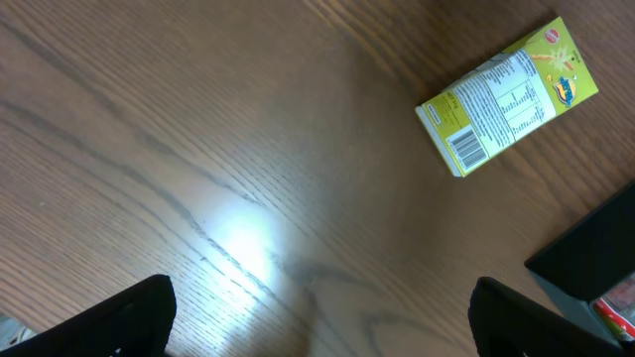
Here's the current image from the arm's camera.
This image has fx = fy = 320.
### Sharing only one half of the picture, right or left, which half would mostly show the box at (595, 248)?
right

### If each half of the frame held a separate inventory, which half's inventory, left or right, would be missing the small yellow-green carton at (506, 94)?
left

